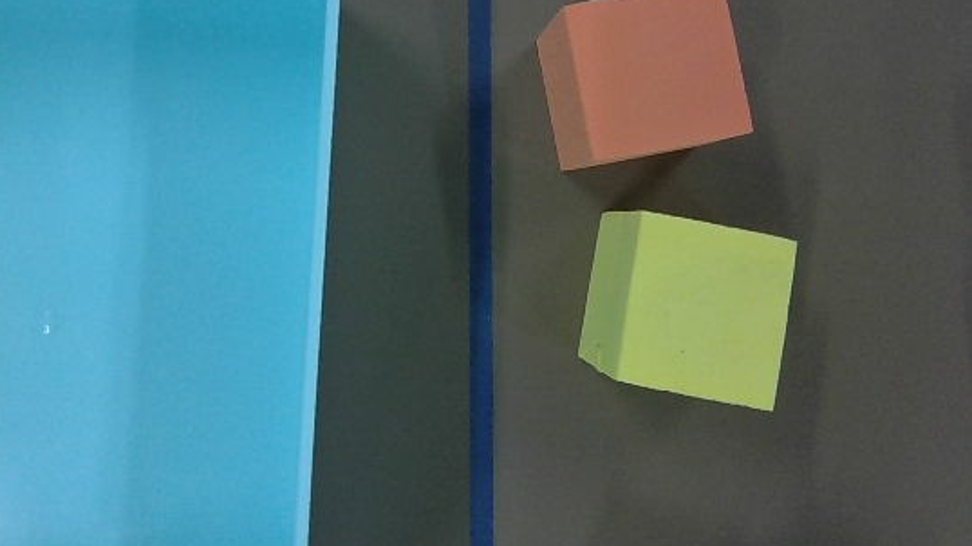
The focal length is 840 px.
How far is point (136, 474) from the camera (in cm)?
35.2
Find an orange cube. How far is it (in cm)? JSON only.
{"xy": [642, 67], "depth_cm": 31.7}
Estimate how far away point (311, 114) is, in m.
0.365
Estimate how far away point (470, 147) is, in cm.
36.9
